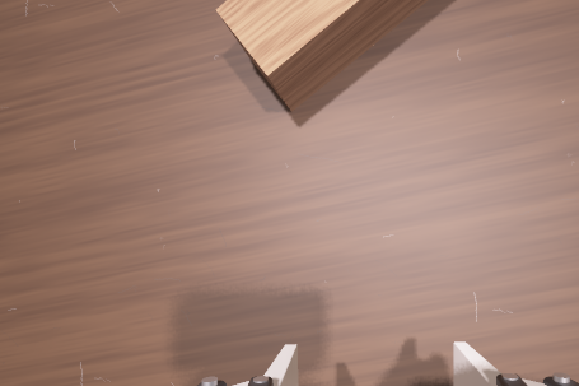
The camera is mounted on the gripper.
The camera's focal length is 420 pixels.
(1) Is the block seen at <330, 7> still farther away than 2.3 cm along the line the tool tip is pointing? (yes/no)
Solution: Yes.
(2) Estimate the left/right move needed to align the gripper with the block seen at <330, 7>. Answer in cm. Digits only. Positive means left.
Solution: +2.0
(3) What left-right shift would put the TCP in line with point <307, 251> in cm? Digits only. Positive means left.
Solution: +3.6
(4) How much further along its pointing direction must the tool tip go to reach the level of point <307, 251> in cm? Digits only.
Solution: 8.7
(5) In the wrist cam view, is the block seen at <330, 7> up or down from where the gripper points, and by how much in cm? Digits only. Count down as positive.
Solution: -16.5
